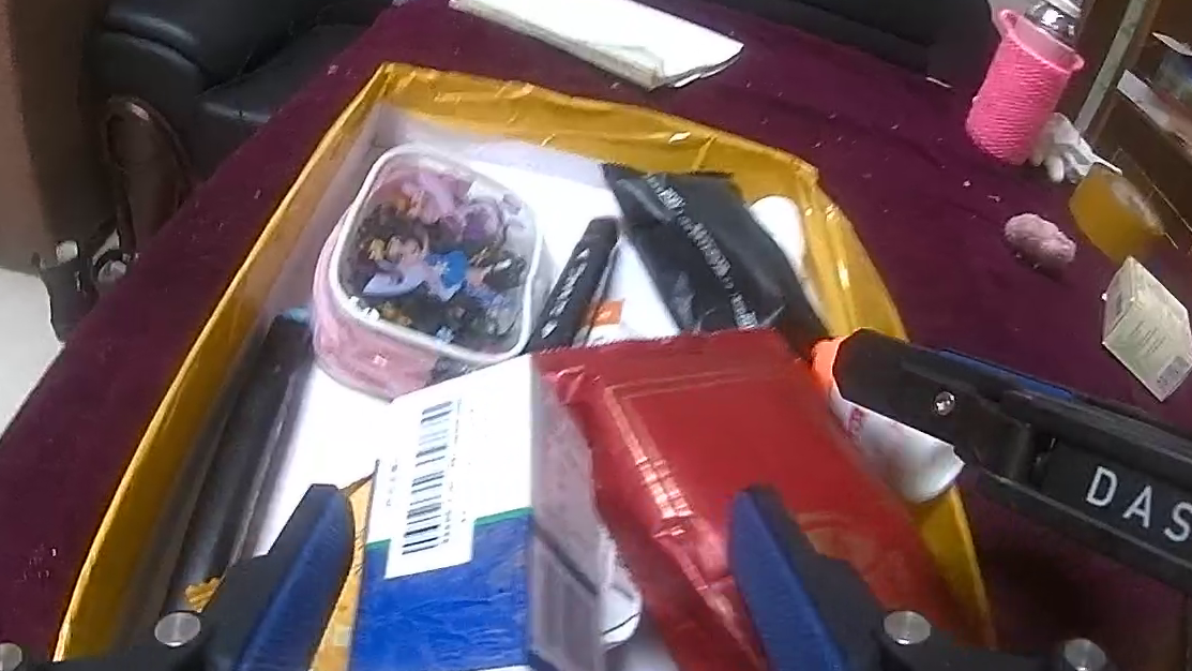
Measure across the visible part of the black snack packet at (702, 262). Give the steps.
Real size ≈ 4.9 cm
Opposite edges: (657, 288), (763, 229)
Size in pixels = √((763 - 657)² + (288 - 229)²) = 121 px
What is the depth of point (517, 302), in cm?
20.9
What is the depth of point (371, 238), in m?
0.207
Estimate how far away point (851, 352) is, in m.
0.160
